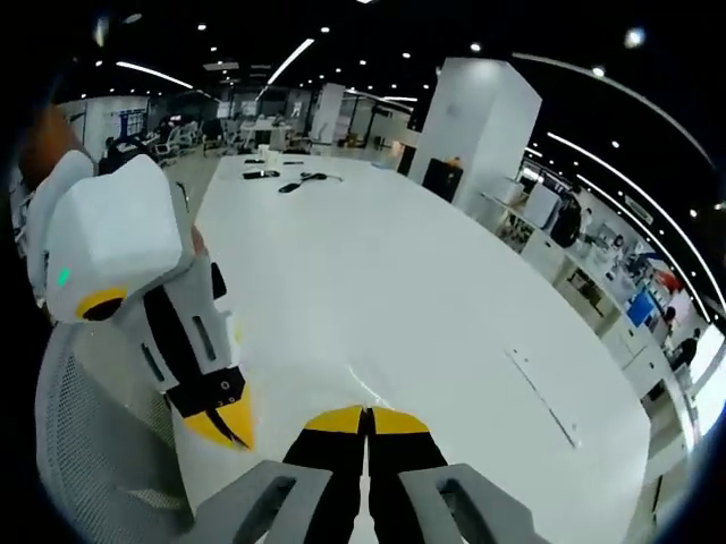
* **point column 455, row 113 or point column 191, row 460 in front:** point column 191, row 460
* **distance from point column 450, row 211 to point column 478, row 289:** 66 cm
* **measured distance point column 455, row 113 to point column 191, row 460:** 290 cm
* **point column 395, row 328 z distance from camera:** 41 cm
* **camera-to-point column 525, row 147 distance:** 179 cm
* **point column 309, row 349 distance from point column 525, row 147:** 284 cm
* **far object point column 450, row 211 vs point column 309, row 349:** point column 450, row 211
* **measured depth of point column 478, row 289:** 58 cm
